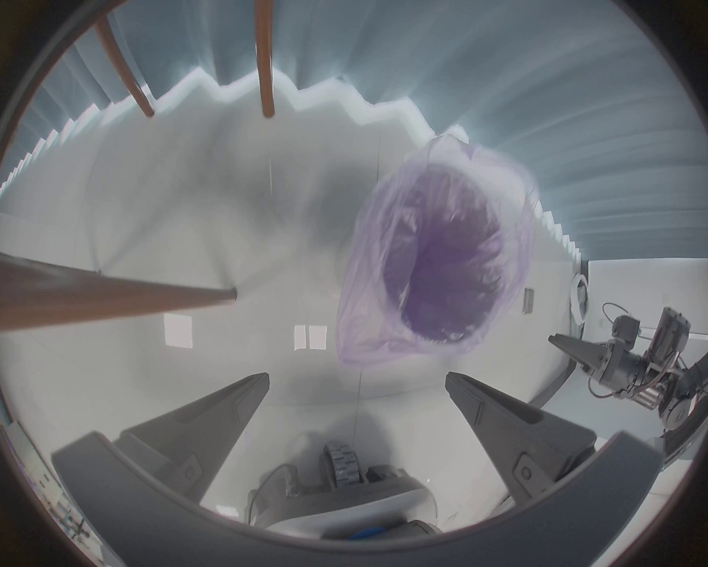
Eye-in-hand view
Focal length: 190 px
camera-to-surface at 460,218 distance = 10.0 inches
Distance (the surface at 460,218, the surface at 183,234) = 19.9 inches
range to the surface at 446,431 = 21.4 inches
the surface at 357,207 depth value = 16.6 inches
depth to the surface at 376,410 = 17.4 inches
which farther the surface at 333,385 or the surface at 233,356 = the surface at 333,385
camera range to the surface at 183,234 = 11.8 inches
